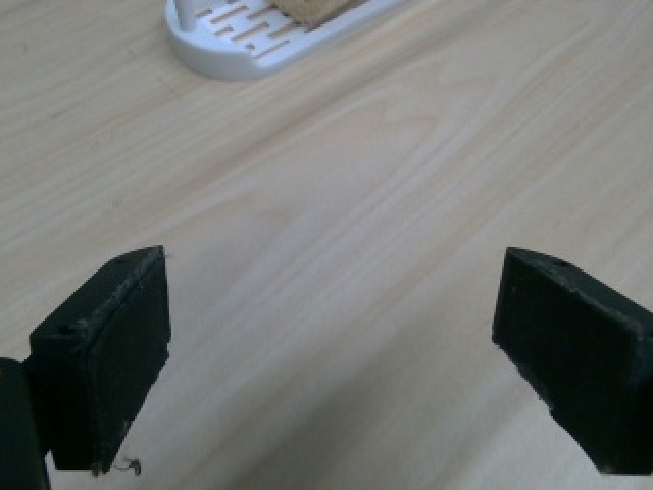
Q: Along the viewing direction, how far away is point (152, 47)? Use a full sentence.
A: The range from the camera to point (152, 47) is 0.209 m.
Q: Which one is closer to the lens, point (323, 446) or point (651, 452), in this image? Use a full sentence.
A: In this photo, of point (323, 446) and point (651, 452), the one closer to the camera is point (651, 452).
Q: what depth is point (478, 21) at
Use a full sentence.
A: The camera is separated from point (478, 21) by 0.232 m.
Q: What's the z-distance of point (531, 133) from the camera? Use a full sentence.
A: From the viewpoint of this photo, point (531, 133) is 0.196 m away.
